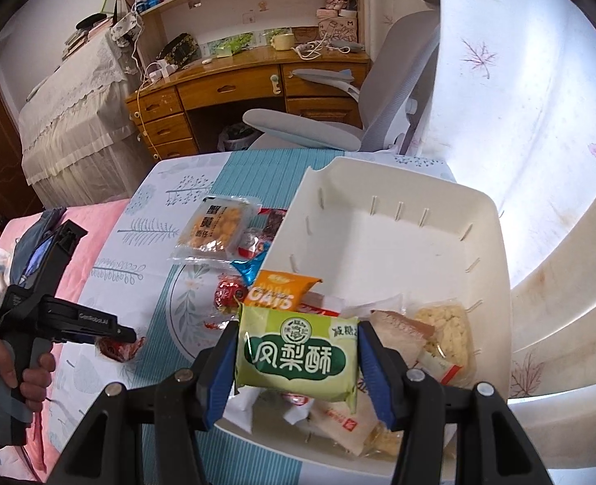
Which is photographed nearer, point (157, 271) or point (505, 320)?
point (505, 320)

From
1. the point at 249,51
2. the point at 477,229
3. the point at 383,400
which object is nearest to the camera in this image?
the point at 383,400

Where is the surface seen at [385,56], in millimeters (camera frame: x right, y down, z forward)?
(255, -560, 563)

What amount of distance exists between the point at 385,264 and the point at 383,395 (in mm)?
253

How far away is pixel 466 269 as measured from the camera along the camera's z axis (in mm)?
290

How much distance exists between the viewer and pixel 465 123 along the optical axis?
330 mm

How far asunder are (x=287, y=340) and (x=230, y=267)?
0.768ft

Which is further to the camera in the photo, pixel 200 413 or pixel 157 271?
pixel 157 271

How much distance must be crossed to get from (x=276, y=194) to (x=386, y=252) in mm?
197

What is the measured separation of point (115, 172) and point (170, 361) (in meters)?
1.461

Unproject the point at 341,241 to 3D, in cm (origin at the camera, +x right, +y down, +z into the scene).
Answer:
(5.8, -0.2, 33.5)

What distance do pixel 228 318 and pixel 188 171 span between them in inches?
13.55

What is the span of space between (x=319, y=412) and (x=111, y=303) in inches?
13.85

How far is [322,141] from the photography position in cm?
44.8

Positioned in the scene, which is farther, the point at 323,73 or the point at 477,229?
the point at 323,73

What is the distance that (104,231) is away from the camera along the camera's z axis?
593mm

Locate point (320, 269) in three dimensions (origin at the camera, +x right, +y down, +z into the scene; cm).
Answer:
(2.8, 3.3, 31.3)

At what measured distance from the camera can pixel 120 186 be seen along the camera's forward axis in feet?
4.214

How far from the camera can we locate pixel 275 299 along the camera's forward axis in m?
0.182

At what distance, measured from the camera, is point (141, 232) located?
15.55 inches

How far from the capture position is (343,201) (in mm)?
359

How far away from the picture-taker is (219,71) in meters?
0.856

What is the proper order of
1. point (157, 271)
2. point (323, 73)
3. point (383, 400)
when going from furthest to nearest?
point (323, 73), point (157, 271), point (383, 400)
